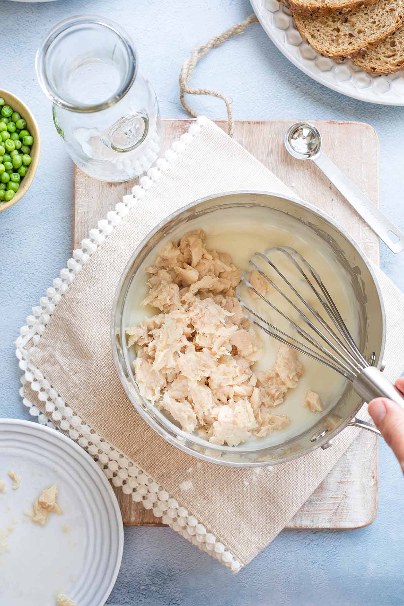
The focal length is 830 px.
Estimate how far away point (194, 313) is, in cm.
59.1
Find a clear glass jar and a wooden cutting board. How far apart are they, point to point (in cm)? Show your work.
Clear glass jar: at (100, 97), depth ≈ 61.5 cm
Wooden cutting board: at (315, 189), depth ≈ 65.0 cm
Gap across the image ≈ 17.7 cm
Depth gap = 65.0 − 61.5 = 3.5 cm
Total distance = √(gap across the image² + depth gap²) = √(17.7² + 3.5²) = 18.0 cm
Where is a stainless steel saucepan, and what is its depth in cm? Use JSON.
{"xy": [329, 246], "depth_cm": 58.7}
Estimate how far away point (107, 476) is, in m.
0.633
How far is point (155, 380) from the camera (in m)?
0.583
